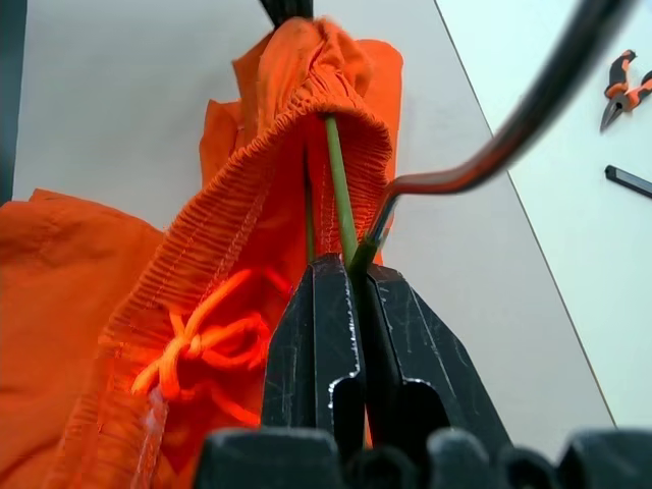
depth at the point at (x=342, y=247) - 96 mm
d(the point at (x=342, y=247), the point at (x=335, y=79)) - 74 mm
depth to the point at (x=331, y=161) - 118 mm
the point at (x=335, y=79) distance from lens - 142 mm
